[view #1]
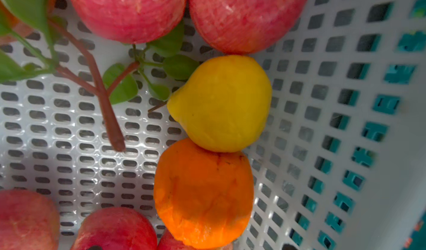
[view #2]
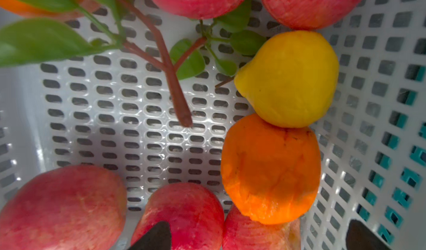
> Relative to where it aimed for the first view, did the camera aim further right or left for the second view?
left
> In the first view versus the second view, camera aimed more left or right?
right
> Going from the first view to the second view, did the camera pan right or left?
left
